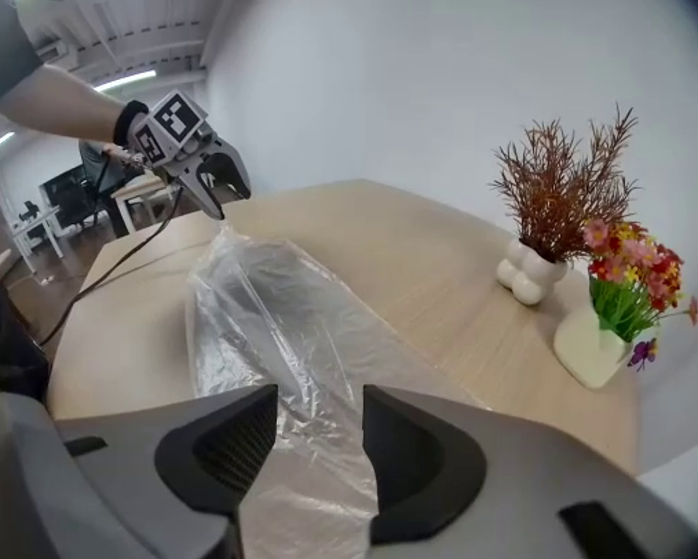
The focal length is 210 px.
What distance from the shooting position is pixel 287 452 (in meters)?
0.132

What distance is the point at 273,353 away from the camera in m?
0.204

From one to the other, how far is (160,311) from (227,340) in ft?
0.432

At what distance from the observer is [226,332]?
0.652 ft

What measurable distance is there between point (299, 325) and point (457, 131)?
742 mm

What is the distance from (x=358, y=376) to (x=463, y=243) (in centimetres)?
39.6

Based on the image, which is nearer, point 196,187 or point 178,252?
point 196,187

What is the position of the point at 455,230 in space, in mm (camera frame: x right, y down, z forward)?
(270, -123, 499)

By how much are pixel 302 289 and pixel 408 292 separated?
0.500ft

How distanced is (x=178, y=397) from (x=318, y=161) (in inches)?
49.31

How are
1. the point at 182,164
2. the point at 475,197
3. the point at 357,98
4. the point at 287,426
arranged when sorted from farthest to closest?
the point at 357,98, the point at 475,197, the point at 182,164, the point at 287,426

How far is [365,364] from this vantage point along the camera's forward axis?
20.5 cm

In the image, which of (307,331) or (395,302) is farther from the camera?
(395,302)

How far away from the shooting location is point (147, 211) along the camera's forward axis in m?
2.271

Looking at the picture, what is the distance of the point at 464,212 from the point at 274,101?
150.5 cm

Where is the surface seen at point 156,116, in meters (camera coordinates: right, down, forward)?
(-0.233, -0.208, 0.152)

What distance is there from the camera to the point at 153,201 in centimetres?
245.3

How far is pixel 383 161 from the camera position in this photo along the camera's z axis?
2.645 feet

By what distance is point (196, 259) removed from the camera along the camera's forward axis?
12.76 inches

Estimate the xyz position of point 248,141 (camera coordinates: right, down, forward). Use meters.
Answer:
(-0.998, -1.437, 1.740)

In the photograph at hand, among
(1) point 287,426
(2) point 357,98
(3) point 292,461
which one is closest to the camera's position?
(3) point 292,461

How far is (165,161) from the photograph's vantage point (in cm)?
19.5

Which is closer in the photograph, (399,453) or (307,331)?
(399,453)
